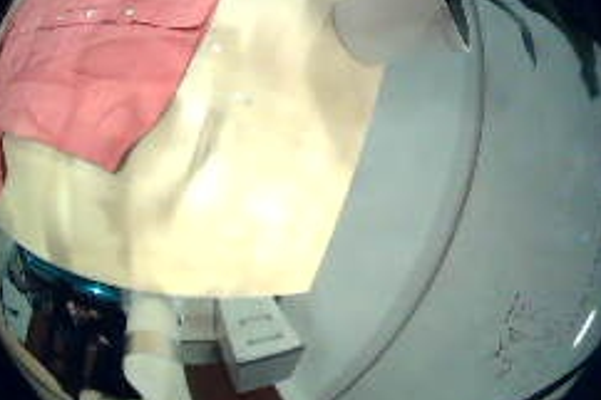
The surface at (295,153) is 0 millimeters above the table.
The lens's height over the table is 281 millimeters.
